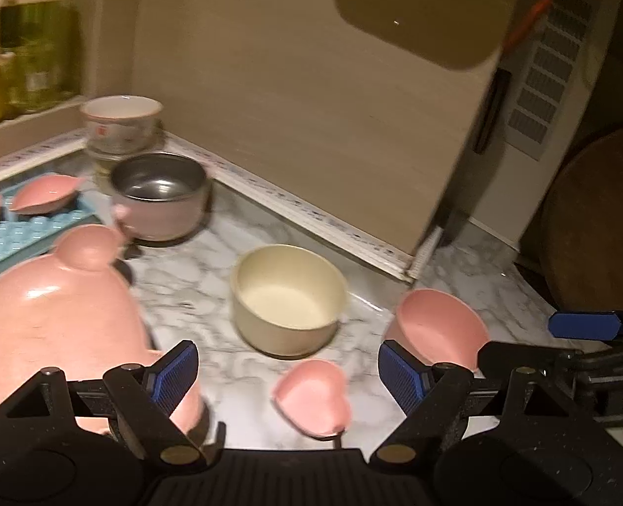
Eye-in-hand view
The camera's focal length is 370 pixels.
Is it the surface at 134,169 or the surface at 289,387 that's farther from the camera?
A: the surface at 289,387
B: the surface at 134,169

B: the surface at 134,169

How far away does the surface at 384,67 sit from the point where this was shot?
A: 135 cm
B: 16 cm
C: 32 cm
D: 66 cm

C: 32 cm

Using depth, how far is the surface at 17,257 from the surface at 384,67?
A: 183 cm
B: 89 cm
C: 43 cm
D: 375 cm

C: 43 cm

